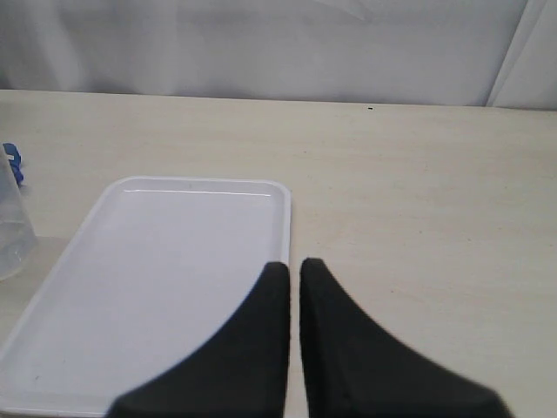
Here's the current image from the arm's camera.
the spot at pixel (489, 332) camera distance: 13.1 inches
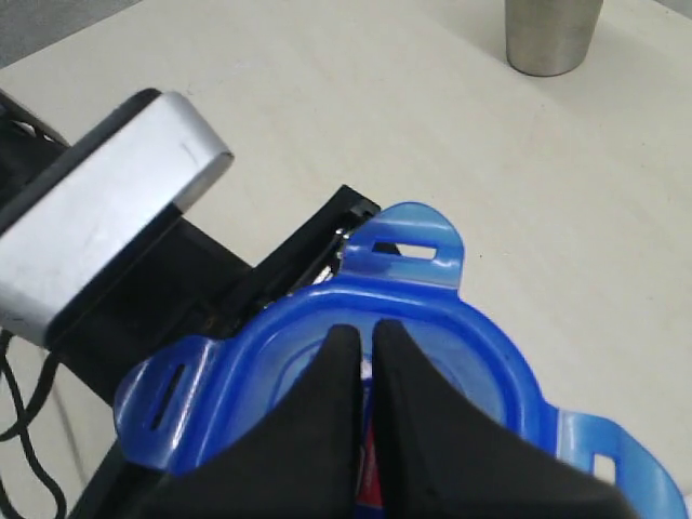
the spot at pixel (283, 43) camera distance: 20.0 inches
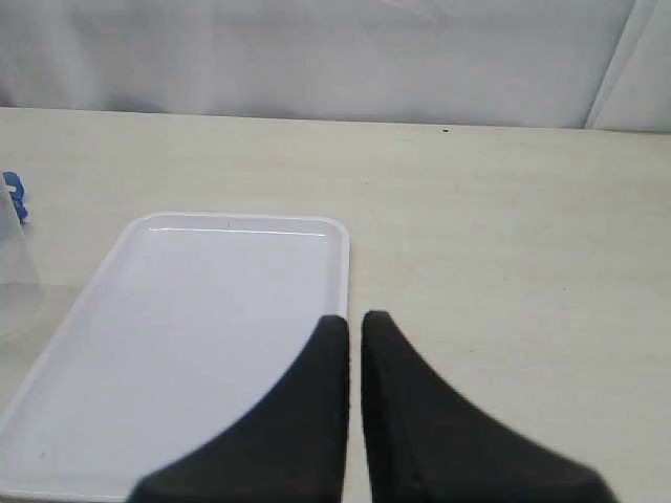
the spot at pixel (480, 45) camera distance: 23.6 inches
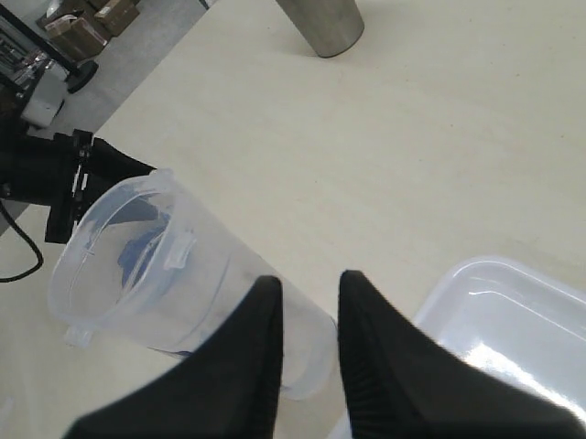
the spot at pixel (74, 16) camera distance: 119.5 inches
